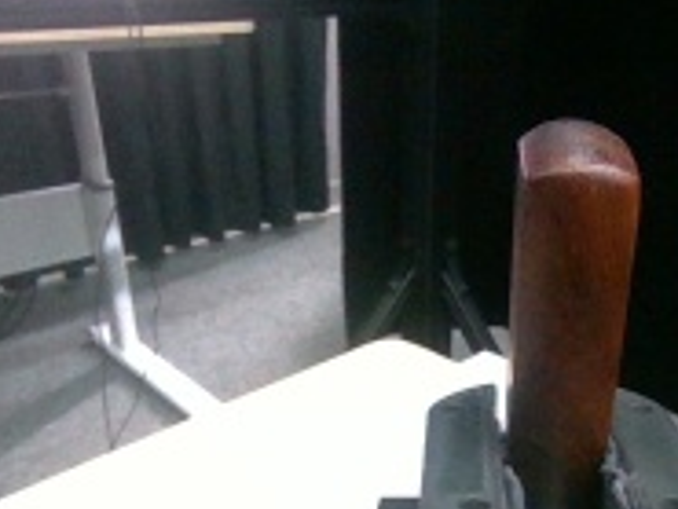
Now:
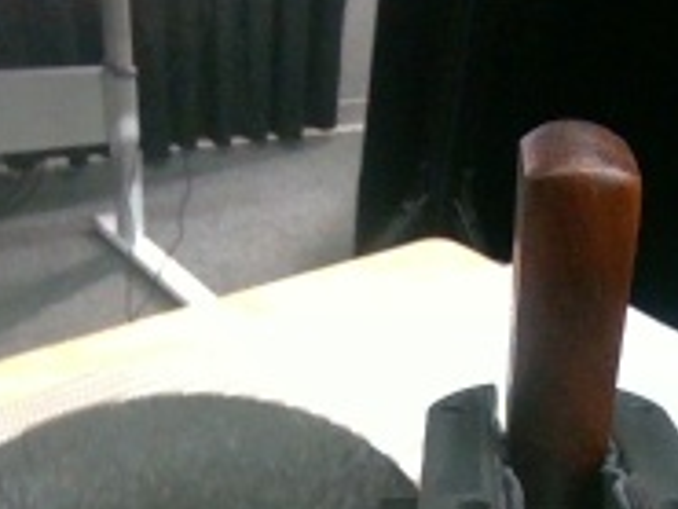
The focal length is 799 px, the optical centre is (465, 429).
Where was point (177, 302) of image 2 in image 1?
[175, 407]
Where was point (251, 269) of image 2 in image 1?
[248, 362]
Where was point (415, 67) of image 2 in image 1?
[386, 145]
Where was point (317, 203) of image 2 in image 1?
[313, 287]
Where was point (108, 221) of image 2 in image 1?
[102, 331]
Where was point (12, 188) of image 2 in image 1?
[9, 309]
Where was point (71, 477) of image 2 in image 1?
out of view
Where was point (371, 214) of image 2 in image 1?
[359, 295]
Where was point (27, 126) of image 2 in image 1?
[10, 250]
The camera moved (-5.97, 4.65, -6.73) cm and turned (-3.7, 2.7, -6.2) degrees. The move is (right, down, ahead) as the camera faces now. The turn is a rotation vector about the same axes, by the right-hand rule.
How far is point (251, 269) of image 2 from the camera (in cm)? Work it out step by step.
Match in image 1: (248, 362)
Lens distortion: small
Without the rotation = (248, 362) rotated by (3.7, -2.7, 6.2) degrees = (217, 283)
Disparity in x = 217 − 251 = -34 px
Pixels from centre = 217 − 465 = -248 px
Depth = (focal length × move right − pixels from centre × move ahead) / disparity = (799 × (-5.97) − (-248) × (-6.73)) / (-34) = (-4770.03 − 1669.04) / (-34) = -6439.07 / (-34) = 189.4 cm
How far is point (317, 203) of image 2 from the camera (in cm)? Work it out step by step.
Match in image 1: (313, 287)
Lens distortion: small
Without the rotation = (313, 287) rotated by (3.7, -2.7, 6.2) degrees = (291, 213)
Disparity in x = 291 − 317 = -26 px
Pixels from centre = 291 − 465 = -174 px
Depth = (focal length × move right − pixels from centre × move ahead) / disparity = (799 × (-5.97) − (-174) × (-6.73)) / (-26) = (-4770.03 − 1171.02) / (-26) = -5941.05 / (-26) = 228.5 cm
